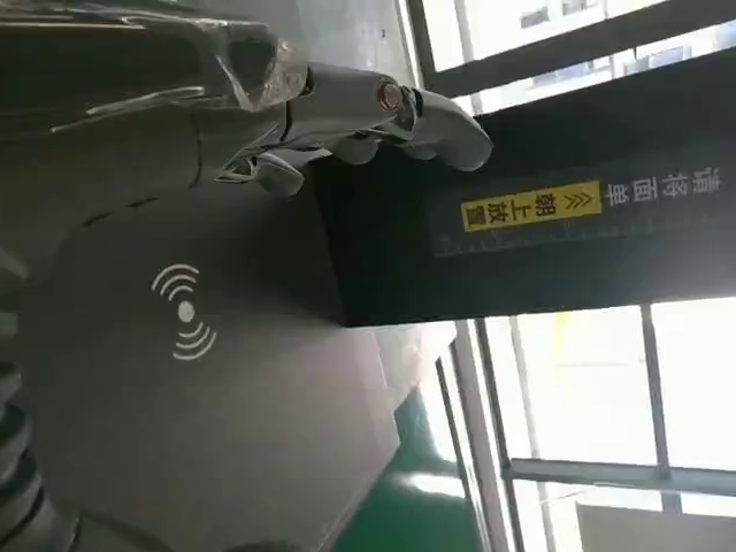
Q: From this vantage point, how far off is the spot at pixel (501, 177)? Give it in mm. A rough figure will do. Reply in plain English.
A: The camera is 398 millimetres from the spot at pixel (501, 177).
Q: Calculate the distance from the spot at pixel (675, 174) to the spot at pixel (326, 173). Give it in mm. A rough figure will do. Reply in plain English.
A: That's roughly 284 millimetres.
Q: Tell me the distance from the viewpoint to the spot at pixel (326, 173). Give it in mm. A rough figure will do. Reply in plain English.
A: The depth is 474 millimetres.
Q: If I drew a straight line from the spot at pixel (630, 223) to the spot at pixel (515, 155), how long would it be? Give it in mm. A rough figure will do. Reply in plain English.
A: Straight line: 97 millimetres.
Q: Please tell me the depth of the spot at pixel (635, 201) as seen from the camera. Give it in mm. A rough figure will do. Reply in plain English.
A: Maybe 359 millimetres.
